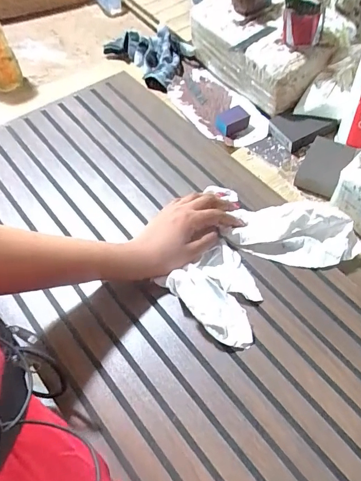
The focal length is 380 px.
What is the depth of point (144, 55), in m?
0.767
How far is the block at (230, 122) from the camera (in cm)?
68.8
